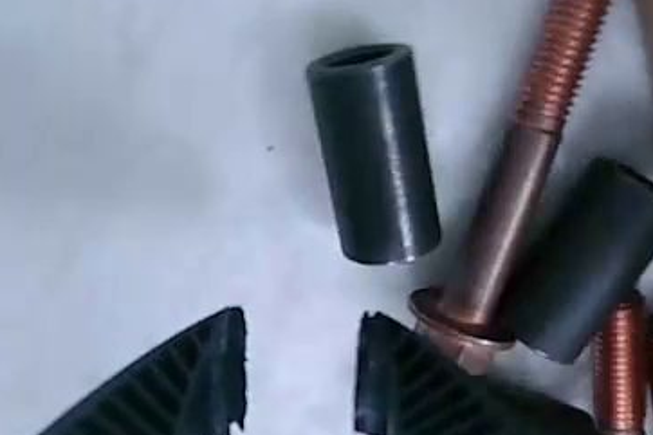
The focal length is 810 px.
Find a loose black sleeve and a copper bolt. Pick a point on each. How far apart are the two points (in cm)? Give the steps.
Loose black sleeve: pixel (372, 154), depth ≈ 13.5 cm
Copper bolt: pixel (516, 165), depth ≈ 14.4 cm
Difference in the image plane ≈ 2.6 cm
Depth difference = 14.4 - 13.5 = 0.9 cm
Total distance = √(difference in the image plane² + depth difference²) = √(2.6² + 0.9²) = 2.8 cm
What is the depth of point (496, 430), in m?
0.103
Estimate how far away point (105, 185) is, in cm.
14.6
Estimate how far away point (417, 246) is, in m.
0.141
